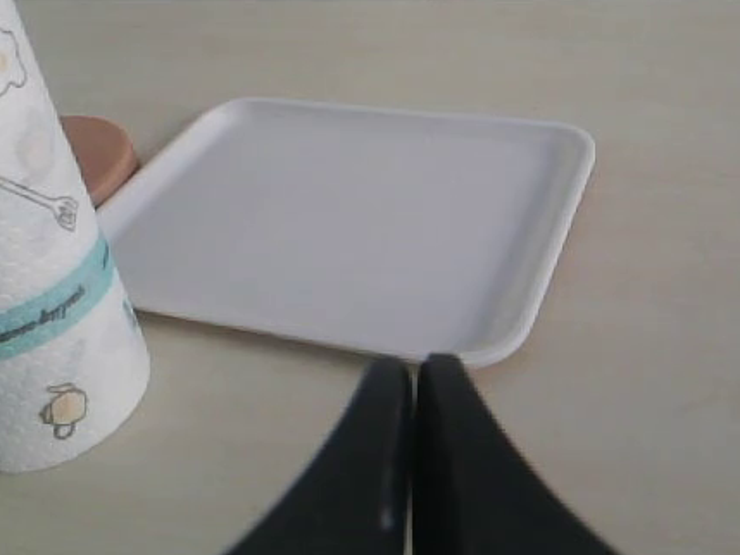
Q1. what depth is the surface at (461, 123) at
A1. Around 0.518 meters

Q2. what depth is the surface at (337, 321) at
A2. Around 0.406 meters

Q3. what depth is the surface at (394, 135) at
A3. Around 0.527 meters

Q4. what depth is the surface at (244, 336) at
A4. Around 0.411 meters

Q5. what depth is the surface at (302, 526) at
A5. Around 0.078 meters

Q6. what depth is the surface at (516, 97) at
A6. Around 0.545 meters

